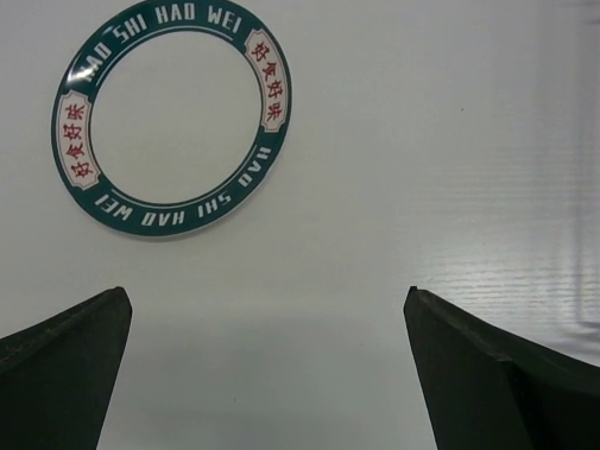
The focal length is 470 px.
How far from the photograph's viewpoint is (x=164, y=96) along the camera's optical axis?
34.4 cm

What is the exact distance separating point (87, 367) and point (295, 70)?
0.867 ft

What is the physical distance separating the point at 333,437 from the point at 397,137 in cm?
19.5

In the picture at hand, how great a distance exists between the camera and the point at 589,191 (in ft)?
0.930

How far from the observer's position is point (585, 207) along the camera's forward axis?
0.282m

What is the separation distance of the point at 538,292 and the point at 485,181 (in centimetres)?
7.4

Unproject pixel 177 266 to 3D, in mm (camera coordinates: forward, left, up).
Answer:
(318, 85, -29)

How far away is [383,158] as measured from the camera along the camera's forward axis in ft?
1.012

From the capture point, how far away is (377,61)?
32.3 cm

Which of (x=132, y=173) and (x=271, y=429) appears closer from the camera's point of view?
(x=271, y=429)

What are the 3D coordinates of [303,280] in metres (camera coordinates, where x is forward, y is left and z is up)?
(0.302, -0.002, -0.036)

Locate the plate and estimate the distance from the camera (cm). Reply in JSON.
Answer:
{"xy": [172, 101], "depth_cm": 34.2}

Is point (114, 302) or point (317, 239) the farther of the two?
point (317, 239)

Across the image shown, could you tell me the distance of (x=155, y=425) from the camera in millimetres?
299

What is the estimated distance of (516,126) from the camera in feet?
0.979

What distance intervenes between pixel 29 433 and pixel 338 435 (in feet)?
0.730

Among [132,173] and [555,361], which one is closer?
[555,361]

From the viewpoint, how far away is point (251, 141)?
325 mm
